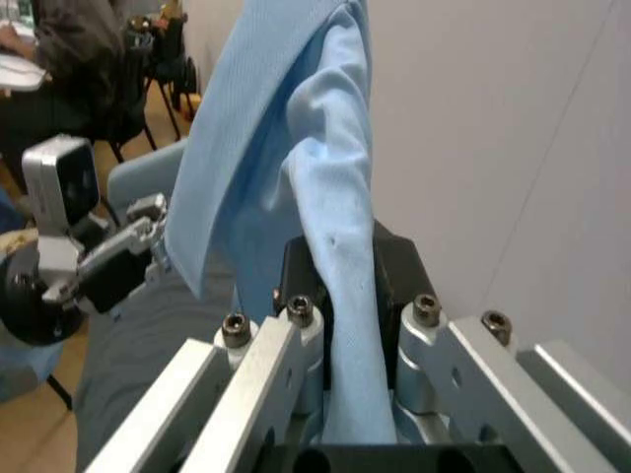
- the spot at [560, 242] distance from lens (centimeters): 47.0
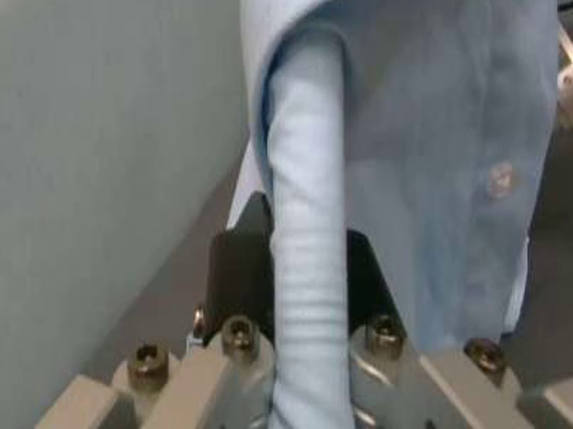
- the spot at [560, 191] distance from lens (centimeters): 60.1
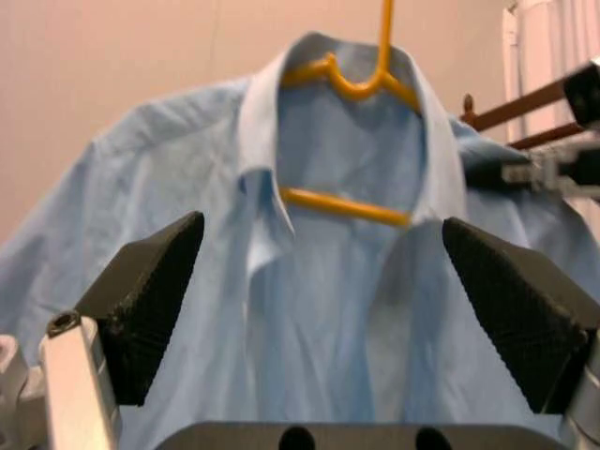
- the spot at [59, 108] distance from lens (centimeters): 56.1
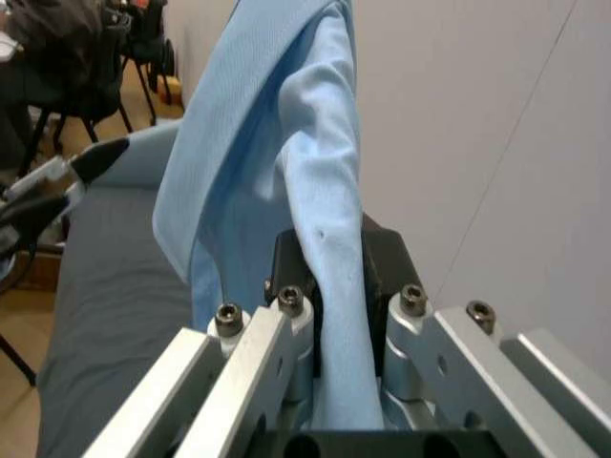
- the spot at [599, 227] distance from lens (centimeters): 39.5
